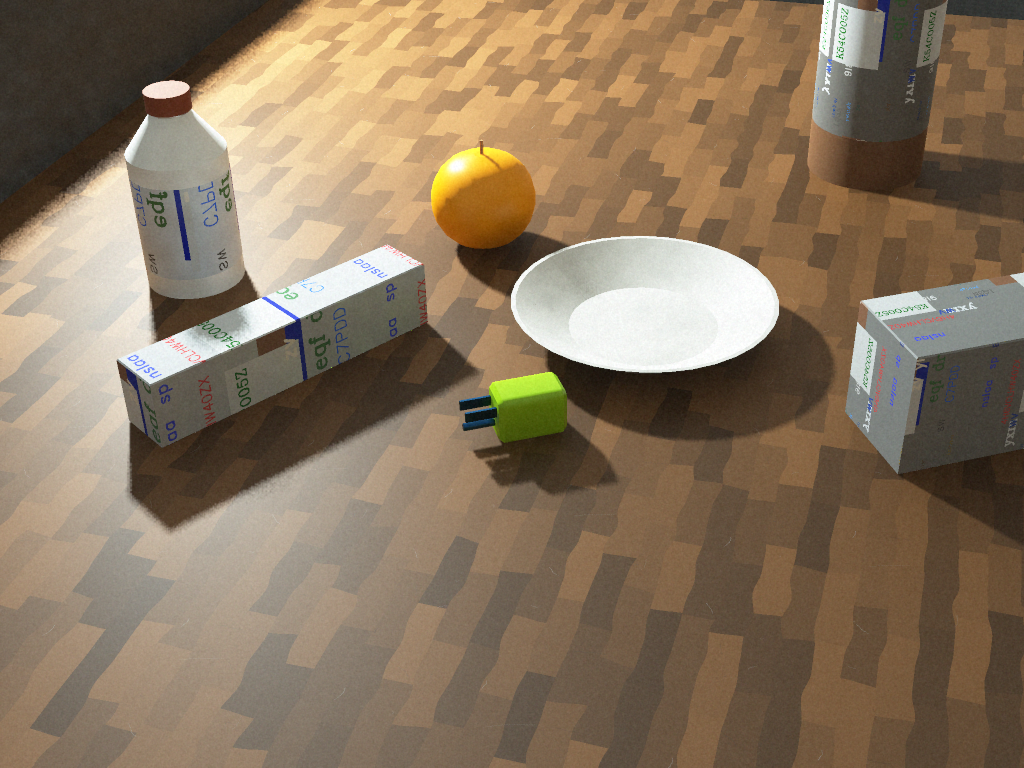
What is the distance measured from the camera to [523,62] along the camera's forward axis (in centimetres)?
130.7

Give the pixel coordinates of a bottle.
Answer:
(183, 198)

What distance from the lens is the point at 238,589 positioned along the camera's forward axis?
71.3 cm

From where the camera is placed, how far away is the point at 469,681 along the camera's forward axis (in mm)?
657

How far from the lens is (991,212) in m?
1.039

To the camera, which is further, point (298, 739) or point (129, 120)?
point (129, 120)

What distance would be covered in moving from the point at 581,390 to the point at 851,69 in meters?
0.357

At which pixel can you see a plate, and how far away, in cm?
[645,304], 93.1 cm

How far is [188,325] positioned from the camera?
0.928m

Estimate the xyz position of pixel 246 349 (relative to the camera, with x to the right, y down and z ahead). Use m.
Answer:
(-0.157, -0.020, 0.827)

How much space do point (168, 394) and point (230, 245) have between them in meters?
0.184

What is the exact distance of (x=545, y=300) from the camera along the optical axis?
3.020 feet

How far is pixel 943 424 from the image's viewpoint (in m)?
0.768

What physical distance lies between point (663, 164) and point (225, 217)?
1.197 feet

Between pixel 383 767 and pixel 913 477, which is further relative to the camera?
pixel 913 477

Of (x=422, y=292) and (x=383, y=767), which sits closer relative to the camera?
(x=383, y=767)

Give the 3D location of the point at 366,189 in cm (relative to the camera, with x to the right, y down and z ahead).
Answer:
(-11.3, -15.1, 109.2)

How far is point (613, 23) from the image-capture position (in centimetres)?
138.9

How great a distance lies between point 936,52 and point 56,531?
2.297ft
